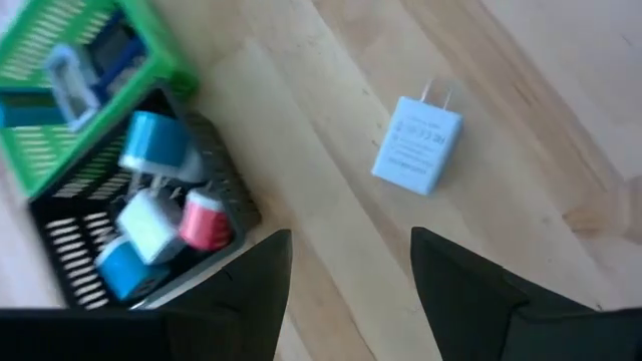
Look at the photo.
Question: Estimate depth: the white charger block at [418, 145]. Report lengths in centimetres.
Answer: 17.4 centimetres

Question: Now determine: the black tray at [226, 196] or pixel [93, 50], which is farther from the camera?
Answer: pixel [93, 50]

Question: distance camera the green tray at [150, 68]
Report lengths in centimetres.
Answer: 19.1 centimetres

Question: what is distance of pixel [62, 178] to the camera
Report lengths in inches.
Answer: 8.9 inches

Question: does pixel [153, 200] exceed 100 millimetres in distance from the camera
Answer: yes

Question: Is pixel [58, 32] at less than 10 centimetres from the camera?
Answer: no

